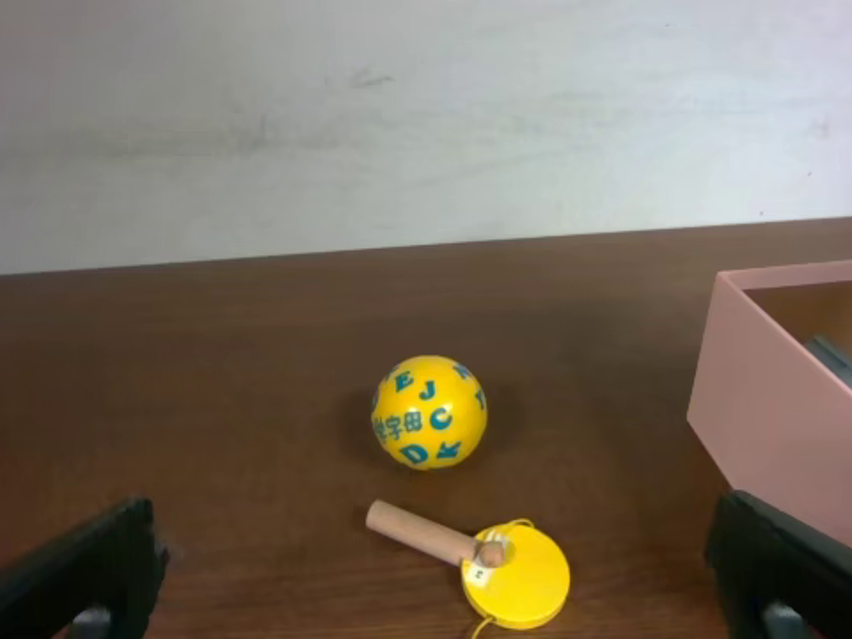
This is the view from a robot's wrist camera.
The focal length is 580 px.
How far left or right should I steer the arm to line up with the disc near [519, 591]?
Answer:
Looks like 35mm to the right.
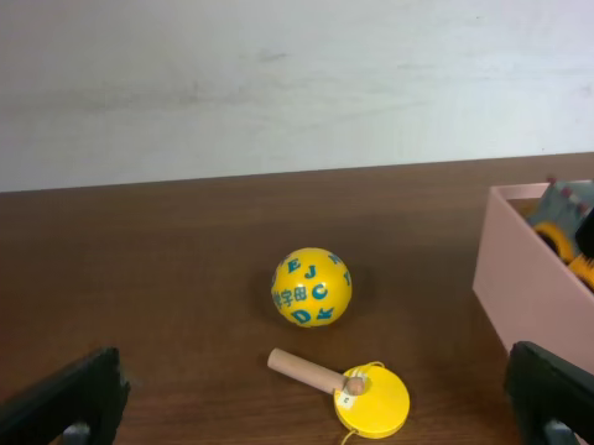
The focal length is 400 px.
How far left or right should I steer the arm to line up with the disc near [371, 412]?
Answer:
Looks like 34mm to the right.
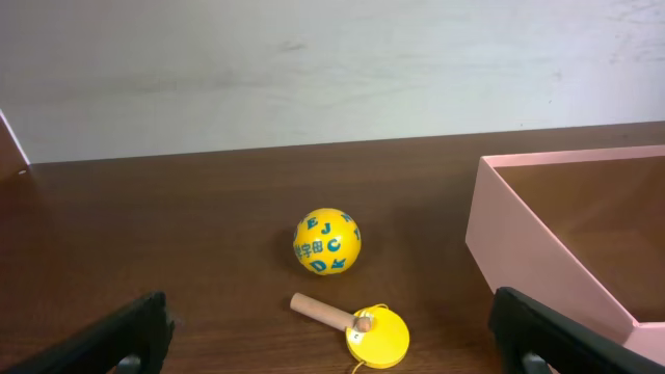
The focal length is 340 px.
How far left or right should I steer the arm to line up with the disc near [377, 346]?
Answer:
Looks like 34mm to the right.
